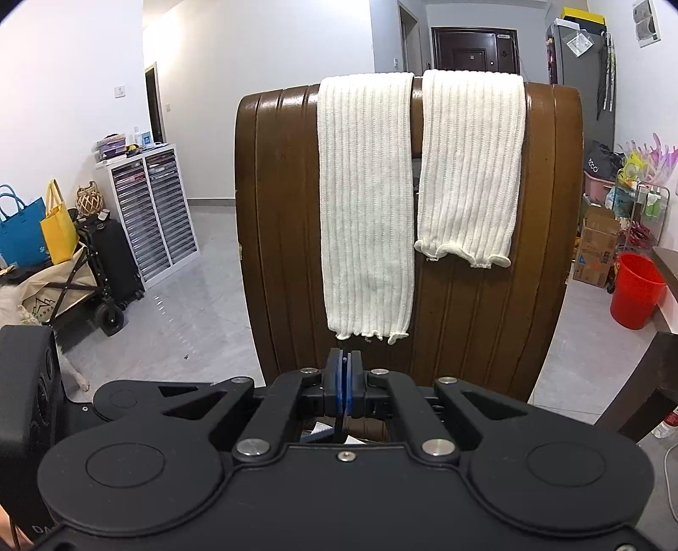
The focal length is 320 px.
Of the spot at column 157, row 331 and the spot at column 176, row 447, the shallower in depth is the spot at column 176, row 447.
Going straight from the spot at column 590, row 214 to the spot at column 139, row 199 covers 8.7 feet.
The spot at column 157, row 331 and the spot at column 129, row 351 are 0.6 feet apart.
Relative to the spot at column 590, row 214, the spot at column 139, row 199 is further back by 1.2 feet.
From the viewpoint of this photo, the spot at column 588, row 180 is 5.3 feet away.
